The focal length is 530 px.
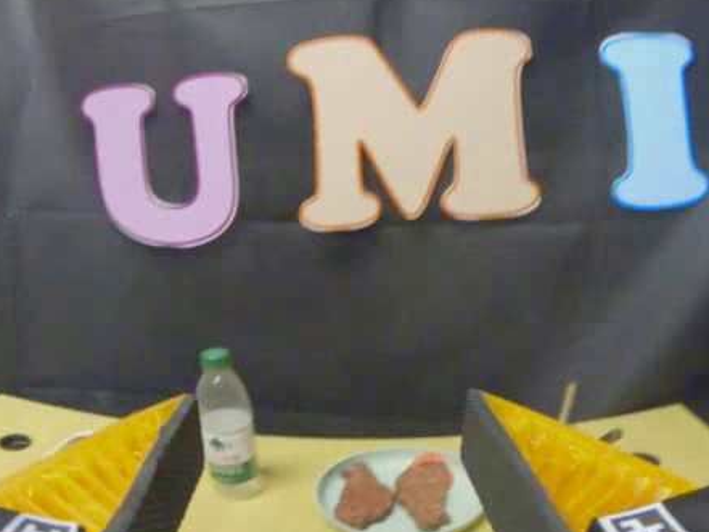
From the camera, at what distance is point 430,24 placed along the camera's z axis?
0.649m

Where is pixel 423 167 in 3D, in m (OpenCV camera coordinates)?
(0.094, -0.150, 0.695)

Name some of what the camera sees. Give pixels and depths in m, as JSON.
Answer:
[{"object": "bottle", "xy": [225, 423], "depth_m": 0.554}]

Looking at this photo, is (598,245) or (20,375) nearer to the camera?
(598,245)

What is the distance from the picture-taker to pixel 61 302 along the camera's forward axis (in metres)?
0.819

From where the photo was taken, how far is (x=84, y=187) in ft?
2.527

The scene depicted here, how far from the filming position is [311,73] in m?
0.682

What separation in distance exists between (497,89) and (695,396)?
659mm

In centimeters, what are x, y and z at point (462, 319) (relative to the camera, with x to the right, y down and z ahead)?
(15.4, 9.0, 74.5)

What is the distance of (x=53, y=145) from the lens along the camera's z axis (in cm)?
76.2

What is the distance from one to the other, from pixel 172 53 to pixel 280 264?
0.404m

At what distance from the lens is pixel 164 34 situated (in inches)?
27.54

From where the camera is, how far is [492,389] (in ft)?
2.514

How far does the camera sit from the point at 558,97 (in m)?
0.655

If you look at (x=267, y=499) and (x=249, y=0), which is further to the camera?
(x=249, y=0)

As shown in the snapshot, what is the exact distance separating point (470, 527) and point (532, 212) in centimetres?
47.2

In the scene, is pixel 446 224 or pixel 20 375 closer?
pixel 446 224

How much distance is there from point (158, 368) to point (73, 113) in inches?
20.03
